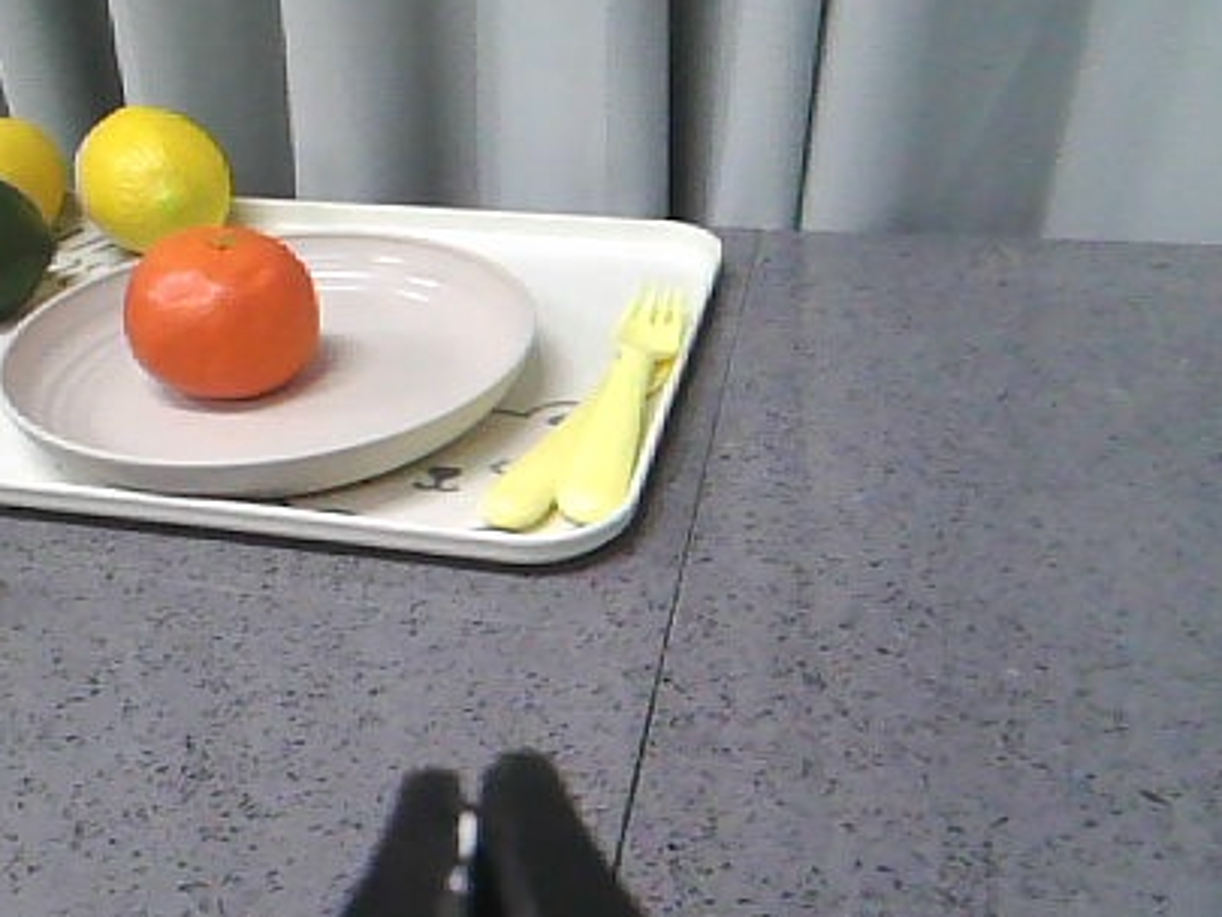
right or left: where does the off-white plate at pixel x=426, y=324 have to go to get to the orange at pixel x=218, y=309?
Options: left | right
left
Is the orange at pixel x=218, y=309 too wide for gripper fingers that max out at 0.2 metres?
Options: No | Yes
No
